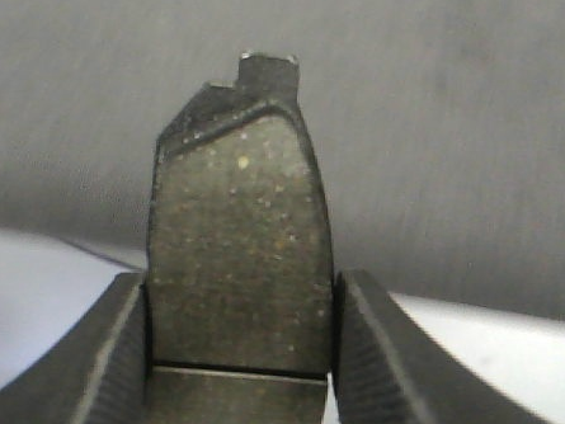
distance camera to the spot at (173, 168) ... 10.5 cm
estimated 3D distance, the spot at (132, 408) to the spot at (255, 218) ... 3.7 cm
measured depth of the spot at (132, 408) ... 10.6 cm
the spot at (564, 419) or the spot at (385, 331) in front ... the spot at (385, 331)
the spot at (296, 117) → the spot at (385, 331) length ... 3.9 cm
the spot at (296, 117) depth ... 10.9 cm
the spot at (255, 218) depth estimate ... 10.8 cm
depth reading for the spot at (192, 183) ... 10.6 cm
